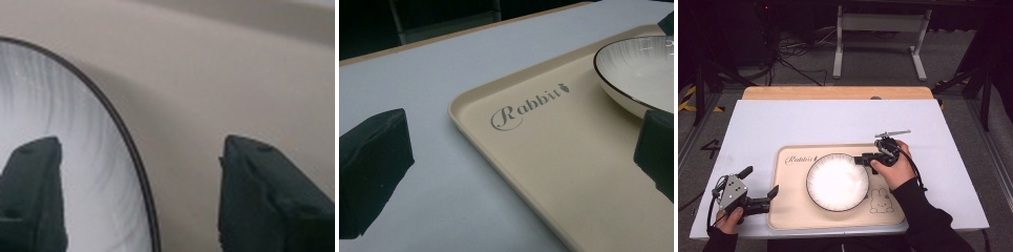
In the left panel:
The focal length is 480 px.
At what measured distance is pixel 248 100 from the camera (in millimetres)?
154

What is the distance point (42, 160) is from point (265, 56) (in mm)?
92

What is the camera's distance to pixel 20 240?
0.068m

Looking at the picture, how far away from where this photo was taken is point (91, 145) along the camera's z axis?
152mm

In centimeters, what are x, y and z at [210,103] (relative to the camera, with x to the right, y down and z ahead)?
(1.3, -0.7, 15.8)

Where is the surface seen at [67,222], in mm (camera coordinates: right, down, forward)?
(-33, 32, 154)

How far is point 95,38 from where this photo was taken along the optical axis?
18.6cm

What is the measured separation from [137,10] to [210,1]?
3.1 cm

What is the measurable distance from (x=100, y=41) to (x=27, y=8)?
4.7 cm

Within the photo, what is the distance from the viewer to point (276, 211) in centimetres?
7.6

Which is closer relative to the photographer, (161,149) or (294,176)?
(294,176)

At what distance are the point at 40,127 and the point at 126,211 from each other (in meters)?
0.045

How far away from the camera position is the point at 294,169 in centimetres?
8.7

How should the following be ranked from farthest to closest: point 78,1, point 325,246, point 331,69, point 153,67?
point 78,1 > point 153,67 > point 331,69 > point 325,246

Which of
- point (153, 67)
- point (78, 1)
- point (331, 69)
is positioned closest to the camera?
point (331, 69)

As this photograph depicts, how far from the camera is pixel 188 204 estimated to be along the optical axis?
14.5 cm

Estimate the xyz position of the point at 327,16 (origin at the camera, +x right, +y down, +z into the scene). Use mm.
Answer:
(46, -31, 148)

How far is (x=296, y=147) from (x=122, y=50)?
73 millimetres

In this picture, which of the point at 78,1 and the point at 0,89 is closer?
the point at 0,89

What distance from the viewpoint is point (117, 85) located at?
0.568 feet

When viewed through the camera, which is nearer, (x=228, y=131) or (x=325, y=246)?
(x=325, y=246)

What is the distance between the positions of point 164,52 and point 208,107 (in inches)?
1.15

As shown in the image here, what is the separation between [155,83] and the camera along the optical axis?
0.553 feet
